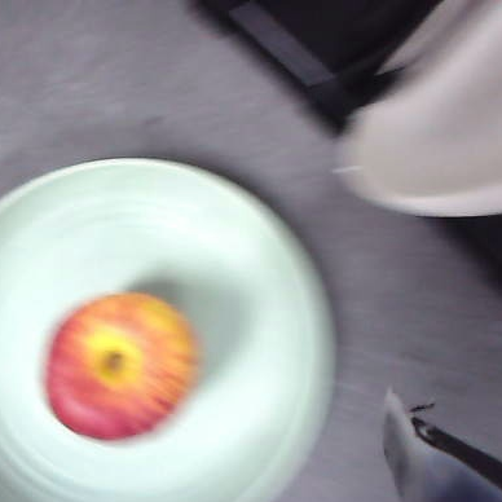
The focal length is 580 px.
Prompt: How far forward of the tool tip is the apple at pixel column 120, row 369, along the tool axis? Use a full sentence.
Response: Ignoring sideways offset, the apple at pixel column 120, row 369 is ahead of the fingertips along the gripper's pointing direction by 10.4 centimetres.

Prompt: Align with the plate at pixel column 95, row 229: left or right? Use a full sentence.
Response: Relative to the gripper, the plate at pixel column 95, row 229 is on the left.

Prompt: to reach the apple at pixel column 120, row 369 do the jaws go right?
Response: No.

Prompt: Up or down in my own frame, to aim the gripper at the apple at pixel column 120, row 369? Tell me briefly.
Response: It's down in the gripper's frame.

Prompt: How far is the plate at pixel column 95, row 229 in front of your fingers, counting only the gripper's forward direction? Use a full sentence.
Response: Depth-wise, along the approach, the plate at pixel column 95, row 229 lies in front of the fingers by 18.1 centimetres.

